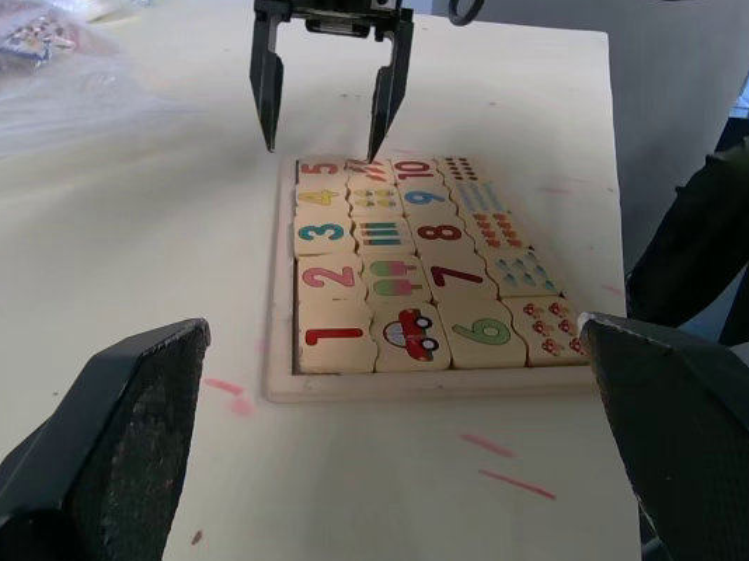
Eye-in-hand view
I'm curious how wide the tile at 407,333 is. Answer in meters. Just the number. 0.026
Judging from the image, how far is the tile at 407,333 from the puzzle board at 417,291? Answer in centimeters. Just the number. 2.7
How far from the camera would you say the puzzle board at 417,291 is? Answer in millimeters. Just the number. 232
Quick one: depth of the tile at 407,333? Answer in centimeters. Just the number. 21.1
